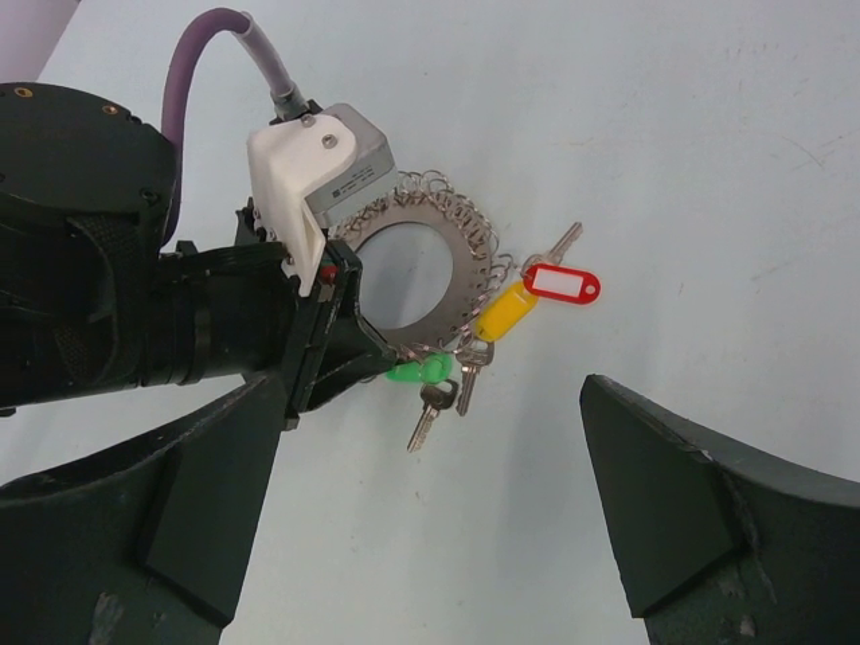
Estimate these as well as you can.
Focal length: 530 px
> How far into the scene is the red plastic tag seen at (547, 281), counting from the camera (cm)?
~33.5 cm
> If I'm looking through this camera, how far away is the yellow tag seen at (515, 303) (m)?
~0.338 m
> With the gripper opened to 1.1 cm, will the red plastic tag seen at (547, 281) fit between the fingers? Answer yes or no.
No
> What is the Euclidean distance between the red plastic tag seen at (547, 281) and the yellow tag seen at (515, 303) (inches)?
~1.0 in
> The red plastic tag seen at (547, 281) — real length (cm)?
~4.8 cm
